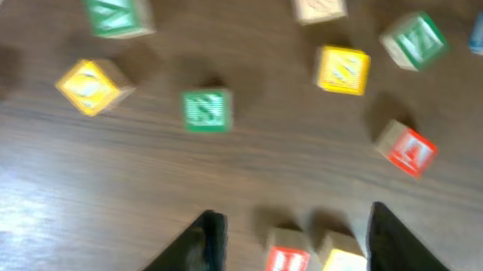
Exercise: find the lateral displacement from the fingertips to the wooden letter block at (408, 149). Report lengths in centimetres. -> 9.8 right
How far must the end effector travel sideways and vertically to aim directly at the yellow block at (344, 63)? Report lengths in centimetres. -> 4.4 right, 0.5 up
What is the depth gap between the gripper fingertips and the yellow block at (344, 63), along the approach direction only? Report lengths in centimetres. Digits only. -> 15.4
